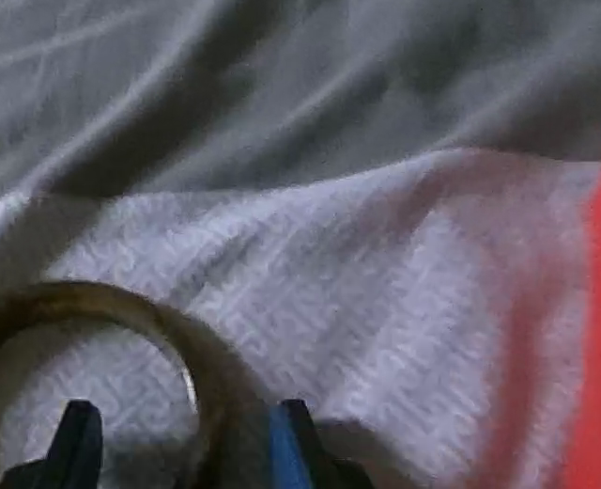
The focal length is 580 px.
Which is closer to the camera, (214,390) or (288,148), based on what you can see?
(214,390)

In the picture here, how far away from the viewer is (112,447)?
0.119 meters

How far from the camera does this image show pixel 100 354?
0.431 feet

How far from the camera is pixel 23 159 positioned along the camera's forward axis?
161 mm

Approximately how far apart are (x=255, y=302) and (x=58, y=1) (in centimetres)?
16.7

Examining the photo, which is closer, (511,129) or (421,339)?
(421,339)

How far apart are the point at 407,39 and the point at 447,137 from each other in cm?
4.7

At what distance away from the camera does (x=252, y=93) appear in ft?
0.581

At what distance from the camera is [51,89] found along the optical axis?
17.9 centimetres

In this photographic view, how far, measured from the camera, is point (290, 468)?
99 mm

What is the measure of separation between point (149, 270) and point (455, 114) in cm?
10.2

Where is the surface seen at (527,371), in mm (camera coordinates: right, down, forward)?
(55, 29, 127)

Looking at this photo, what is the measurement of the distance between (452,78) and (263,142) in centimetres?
6.7

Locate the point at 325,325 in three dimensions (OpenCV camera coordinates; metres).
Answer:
(0.006, 0.019, 0.136)

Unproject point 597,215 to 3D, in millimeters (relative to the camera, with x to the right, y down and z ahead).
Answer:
(81, -8, 140)

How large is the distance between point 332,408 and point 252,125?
0.087 metres

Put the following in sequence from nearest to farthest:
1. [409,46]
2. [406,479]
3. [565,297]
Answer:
1. [406,479]
2. [565,297]
3. [409,46]

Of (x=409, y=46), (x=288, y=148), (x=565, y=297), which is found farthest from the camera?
(x=409, y=46)

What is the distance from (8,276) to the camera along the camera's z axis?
0.138 metres

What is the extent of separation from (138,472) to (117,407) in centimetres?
1.7

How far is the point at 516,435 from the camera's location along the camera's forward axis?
0.119 m

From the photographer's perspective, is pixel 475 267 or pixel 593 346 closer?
pixel 593 346

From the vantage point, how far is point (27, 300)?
133 millimetres
